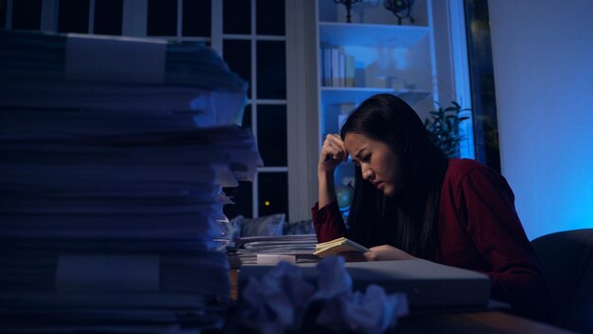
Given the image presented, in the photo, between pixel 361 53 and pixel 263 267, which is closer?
pixel 263 267

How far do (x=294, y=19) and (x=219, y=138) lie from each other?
3785 millimetres

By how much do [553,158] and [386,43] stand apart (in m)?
1.71

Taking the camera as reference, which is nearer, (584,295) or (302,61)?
(584,295)

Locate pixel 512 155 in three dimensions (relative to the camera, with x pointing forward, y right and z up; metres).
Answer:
(2.89, 1.45, 0.08)

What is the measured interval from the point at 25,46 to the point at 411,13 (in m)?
3.82

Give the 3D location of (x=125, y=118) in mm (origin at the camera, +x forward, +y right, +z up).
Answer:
(366, -145, 41)

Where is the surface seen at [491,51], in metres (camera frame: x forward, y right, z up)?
(3.02, 1.36, 0.80)

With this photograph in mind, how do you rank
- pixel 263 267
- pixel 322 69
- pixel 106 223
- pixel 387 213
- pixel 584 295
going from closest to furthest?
pixel 106 223
pixel 263 267
pixel 584 295
pixel 387 213
pixel 322 69

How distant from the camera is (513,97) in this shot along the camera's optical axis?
288 cm

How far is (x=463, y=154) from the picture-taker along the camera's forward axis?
3260 mm

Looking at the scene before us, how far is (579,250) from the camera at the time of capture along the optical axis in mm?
986

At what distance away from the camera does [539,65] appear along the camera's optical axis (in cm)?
269

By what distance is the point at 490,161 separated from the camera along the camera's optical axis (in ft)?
9.86

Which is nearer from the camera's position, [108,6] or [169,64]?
[169,64]

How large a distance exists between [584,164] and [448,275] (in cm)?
248

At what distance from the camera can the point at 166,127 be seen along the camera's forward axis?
0.36 meters

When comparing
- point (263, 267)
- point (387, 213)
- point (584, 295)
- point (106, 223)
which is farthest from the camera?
point (387, 213)

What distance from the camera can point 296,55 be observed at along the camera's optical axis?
152 inches

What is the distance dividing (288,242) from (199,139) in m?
0.67

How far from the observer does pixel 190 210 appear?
354 millimetres

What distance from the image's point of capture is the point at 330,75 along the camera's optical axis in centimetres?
342

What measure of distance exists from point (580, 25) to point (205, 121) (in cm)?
271
